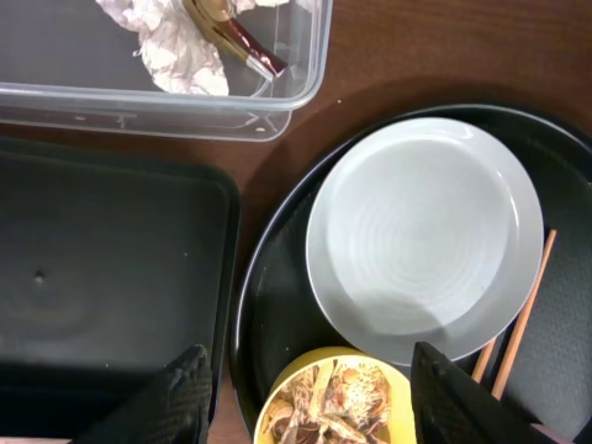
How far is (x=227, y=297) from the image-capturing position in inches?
11.76

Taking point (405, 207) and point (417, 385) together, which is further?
point (405, 207)

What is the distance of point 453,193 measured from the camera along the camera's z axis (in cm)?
31.1

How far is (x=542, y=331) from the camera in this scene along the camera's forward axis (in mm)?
333

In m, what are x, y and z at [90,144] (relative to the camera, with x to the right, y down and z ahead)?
(-0.143, -0.054, 0.286)

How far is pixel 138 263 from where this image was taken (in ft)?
0.970

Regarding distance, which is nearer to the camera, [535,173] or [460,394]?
[460,394]

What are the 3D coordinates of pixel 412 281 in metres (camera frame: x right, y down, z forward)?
(0.093, 0.048, 0.316)

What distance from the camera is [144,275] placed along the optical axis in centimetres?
29.7

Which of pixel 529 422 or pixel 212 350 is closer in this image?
pixel 212 350

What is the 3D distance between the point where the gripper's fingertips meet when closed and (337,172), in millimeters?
209

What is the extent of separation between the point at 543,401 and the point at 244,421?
0.258m

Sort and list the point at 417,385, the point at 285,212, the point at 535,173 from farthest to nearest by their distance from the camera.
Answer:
the point at 535,173 → the point at 285,212 → the point at 417,385

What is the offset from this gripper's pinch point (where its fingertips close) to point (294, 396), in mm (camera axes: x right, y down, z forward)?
(-5, 94, 197)

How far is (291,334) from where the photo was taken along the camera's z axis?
0.311 metres

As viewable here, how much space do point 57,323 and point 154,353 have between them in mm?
71

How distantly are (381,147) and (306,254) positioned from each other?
3.88 inches

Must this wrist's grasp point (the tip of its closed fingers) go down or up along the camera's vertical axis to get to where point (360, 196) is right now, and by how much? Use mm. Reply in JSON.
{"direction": "up", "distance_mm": 53}

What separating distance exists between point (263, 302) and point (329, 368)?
2.73 inches

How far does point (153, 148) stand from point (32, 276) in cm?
12.4

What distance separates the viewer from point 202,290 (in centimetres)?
30.2

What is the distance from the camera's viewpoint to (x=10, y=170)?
11.09 inches

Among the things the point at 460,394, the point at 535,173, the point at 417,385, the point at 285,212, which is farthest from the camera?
the point at 535,173

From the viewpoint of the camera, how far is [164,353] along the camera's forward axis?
30.3 cm

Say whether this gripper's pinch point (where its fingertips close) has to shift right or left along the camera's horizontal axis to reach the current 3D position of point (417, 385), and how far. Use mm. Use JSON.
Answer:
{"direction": "right", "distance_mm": 24}

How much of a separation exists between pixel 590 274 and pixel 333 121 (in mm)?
258

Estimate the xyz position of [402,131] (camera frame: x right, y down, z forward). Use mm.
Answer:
(79, -67, 293)
